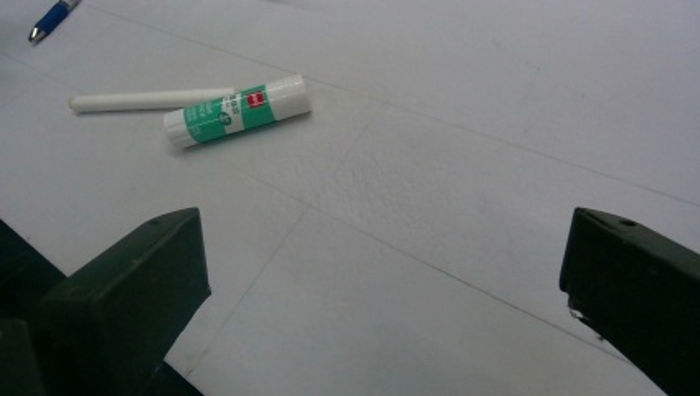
Operator: Can you tell how far the glue stick at (266,103) is from the camera, in centimeters? Leave out the unit.
Robot: 23.3
Operator: Before I do anything, I need to know how wide the glue stick at (266,103) is. Measure in centimeters. Leave out the unit.
Robot: 2.4
Operator: Compute the real length of the glue stick at (266,103). Measure in centimeters. Leave out the unit.
Robot: 9.4
Operator: What distance separates the white stick at (169,99) from the camera, in centimeters? Leave out the unit.
Robot: 27.0
